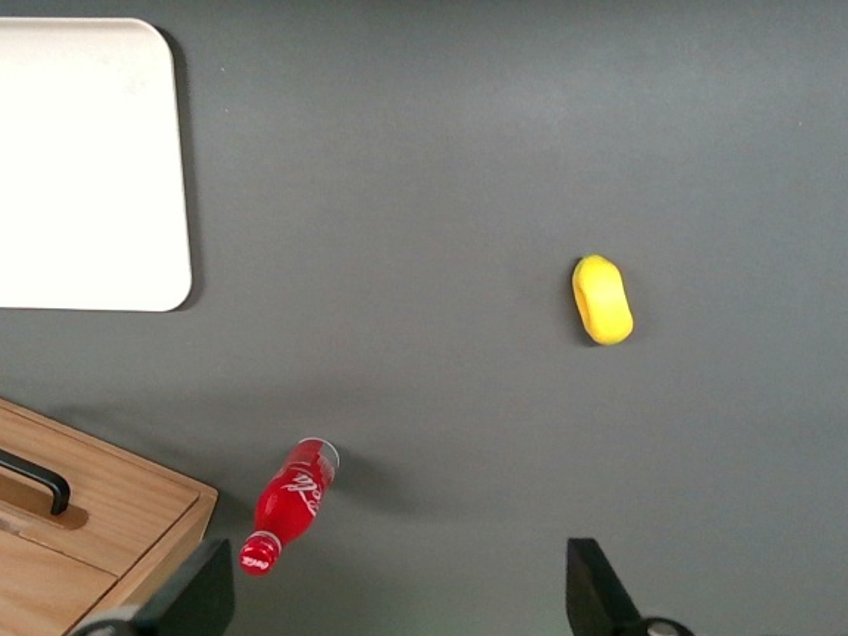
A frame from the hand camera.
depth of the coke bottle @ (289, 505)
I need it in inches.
around 19.4 inches

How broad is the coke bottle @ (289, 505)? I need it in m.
around 0.052 metres

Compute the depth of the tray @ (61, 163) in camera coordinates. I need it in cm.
around 54.3 centimetres

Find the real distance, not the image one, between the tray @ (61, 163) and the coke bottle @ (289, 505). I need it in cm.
around 39.6 centimetres

